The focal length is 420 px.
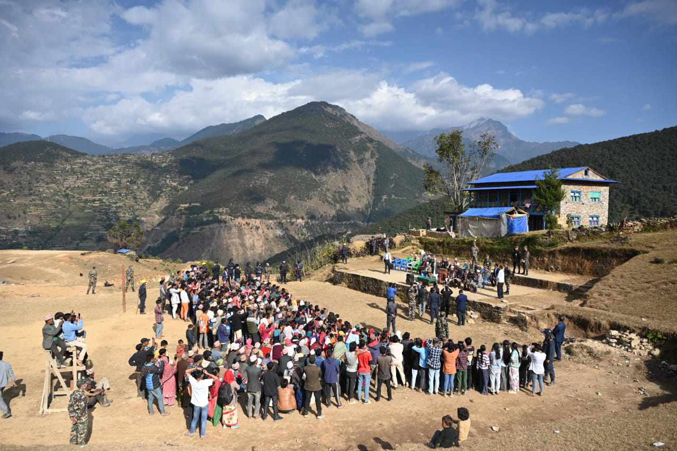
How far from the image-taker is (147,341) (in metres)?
10.6

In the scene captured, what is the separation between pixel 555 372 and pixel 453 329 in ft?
16.3

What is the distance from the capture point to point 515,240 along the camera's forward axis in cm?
2664

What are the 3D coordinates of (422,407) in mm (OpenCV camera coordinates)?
(2135, 4634, 10602)

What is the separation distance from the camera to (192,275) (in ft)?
74.6

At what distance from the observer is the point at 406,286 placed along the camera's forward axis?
22281mm

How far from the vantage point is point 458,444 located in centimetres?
768

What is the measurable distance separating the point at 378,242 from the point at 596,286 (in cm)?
1717

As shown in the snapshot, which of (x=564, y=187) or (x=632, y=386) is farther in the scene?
(x=564, y=187)

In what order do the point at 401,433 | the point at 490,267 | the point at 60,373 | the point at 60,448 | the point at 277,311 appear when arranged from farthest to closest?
1. the point at 490,267
2. the point at 277,311
3. the point at 60,373
4. the point at 401,433
5. the point at 60,448

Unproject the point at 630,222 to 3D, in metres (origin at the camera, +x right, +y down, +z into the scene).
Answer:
(16.45, -0.15, 23.47)

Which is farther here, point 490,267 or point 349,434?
point 490,267

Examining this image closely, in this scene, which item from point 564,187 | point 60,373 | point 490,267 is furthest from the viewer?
point 564,187

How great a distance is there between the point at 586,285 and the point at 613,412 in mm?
11568

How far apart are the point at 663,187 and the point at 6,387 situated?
64.1m

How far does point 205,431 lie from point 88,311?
520 inches

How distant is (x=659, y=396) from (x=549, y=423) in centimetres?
381

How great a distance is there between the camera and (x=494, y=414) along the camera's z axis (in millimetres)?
10219

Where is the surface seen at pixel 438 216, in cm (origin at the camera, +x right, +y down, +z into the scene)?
(1720, -154, 7144)

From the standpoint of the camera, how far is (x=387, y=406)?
1066 cm

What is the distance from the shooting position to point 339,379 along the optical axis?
11.0 metres

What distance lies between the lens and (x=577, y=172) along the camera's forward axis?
33.9 metres

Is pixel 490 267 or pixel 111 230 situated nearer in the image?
pixel 490 267
